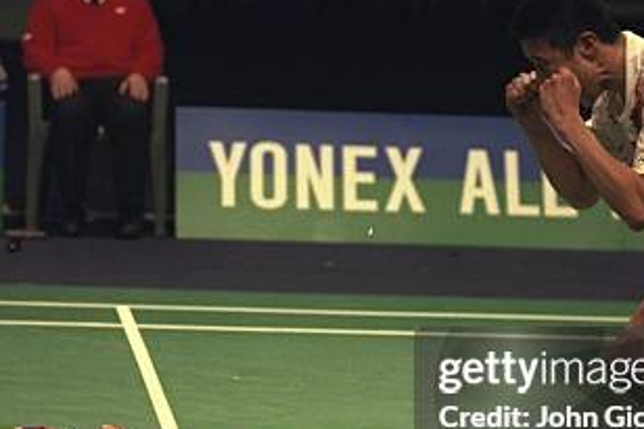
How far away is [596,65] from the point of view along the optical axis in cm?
711

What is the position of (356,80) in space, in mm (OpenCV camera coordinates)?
(303, -1175, 22473)

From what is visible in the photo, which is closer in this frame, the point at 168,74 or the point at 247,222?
the point at 247,222

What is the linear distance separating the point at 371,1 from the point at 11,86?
5.94 meters

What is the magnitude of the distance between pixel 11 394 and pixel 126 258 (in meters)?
3.63

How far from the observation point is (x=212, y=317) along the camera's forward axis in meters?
11.4

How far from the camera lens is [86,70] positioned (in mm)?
13680

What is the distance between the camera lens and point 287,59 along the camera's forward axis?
78.5ft

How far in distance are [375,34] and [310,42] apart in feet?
2.31

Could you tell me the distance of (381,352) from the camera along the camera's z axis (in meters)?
10.7

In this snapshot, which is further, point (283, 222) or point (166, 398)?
point (283, 222)

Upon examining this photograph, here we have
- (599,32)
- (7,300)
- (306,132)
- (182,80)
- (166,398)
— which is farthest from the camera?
(182,80)

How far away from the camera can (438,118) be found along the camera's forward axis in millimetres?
13842

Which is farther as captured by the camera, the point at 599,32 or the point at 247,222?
the point at 247,222

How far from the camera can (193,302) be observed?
11827mm

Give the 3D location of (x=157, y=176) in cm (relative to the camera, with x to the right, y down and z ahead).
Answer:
(-89, -21, 1393)

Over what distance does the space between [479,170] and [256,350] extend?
11.3 ft

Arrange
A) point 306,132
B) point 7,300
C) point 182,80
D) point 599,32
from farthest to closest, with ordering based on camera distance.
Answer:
point 182,80, point 306,132, point 7,300, point 599,32

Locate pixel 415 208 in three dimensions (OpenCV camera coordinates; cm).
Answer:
(50, -3, 1380)

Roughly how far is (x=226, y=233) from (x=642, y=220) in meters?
6.96

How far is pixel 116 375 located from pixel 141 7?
4170mm

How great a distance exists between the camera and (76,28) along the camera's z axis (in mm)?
13690

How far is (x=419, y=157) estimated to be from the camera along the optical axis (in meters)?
13.8
